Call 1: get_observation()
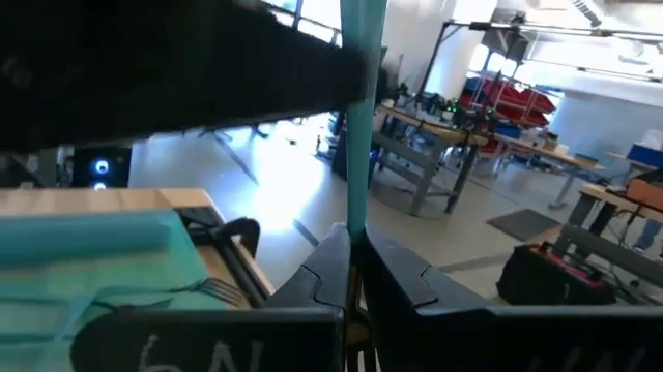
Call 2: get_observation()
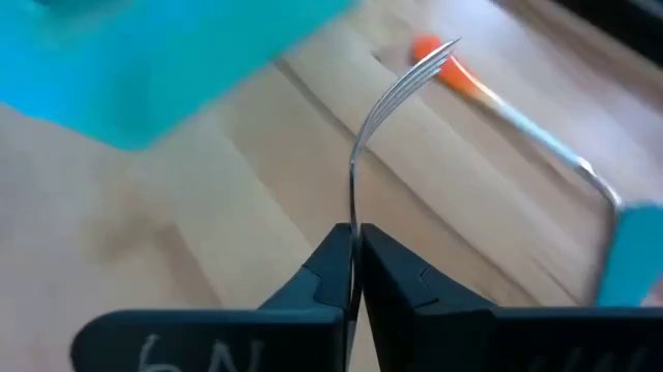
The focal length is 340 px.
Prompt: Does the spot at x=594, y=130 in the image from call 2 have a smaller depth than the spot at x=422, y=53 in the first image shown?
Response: yes

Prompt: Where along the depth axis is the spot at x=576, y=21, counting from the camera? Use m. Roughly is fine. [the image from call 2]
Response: around 0.2m

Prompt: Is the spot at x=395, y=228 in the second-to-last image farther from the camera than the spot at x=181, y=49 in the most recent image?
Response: yes

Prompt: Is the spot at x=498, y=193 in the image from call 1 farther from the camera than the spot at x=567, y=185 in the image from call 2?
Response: yes

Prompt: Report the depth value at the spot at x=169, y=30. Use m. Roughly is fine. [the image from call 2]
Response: around 0.2m

